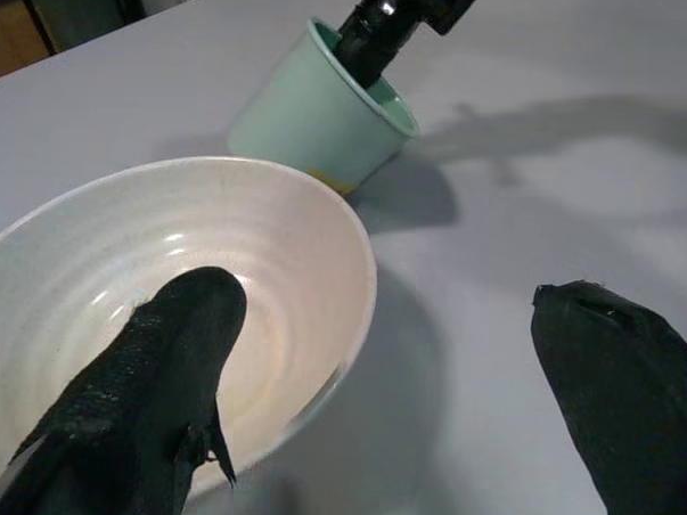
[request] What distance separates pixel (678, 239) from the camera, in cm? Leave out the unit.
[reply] 25.8
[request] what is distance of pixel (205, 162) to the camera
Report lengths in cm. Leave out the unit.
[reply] 21.1
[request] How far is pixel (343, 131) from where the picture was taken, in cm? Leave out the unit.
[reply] 23.5
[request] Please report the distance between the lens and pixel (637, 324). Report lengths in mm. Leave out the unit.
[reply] 73
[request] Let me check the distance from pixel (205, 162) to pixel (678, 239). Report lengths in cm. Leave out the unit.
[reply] 25.6
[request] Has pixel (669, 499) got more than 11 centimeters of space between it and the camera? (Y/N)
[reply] N.
